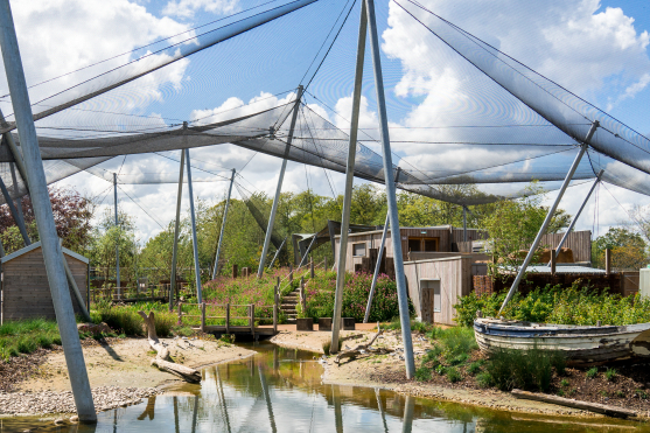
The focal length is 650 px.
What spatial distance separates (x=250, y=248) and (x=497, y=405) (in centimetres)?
3637

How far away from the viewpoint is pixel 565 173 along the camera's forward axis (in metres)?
16.5

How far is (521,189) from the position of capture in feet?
62.4

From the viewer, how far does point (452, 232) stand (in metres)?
34.2

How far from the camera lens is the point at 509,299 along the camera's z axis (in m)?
15.7

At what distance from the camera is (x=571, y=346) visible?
1215 centimetres

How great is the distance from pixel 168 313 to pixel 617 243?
135ft

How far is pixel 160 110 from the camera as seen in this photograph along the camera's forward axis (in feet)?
46.8

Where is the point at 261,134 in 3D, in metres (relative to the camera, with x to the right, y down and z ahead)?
(-1.79, -2.27, 18.33)

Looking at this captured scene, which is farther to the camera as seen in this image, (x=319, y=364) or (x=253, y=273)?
(x=253, y=273)

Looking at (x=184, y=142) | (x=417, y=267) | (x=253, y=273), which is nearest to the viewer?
(x=184, y=142)

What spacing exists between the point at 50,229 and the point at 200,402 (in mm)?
4677

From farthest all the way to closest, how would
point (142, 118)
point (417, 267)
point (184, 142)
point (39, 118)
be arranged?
1. point (417, 267)
2. point (184, 142)
3. point (142, 118)
4. point (39, 118)

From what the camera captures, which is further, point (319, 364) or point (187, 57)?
point (319, 364)

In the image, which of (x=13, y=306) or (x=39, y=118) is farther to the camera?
(x=13, y=306)

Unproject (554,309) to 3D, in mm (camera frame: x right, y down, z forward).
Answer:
(5274, 2179, 15381)

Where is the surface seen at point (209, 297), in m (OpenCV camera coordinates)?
(-5.12, 3.56, 28.23)

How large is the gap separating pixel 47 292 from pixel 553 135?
13.4 m

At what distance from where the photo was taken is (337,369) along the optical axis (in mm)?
15168

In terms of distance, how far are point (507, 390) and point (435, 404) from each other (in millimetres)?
1528

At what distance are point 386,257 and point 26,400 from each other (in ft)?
57.6

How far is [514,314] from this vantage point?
15.6 m

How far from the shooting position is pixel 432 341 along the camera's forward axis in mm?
16347
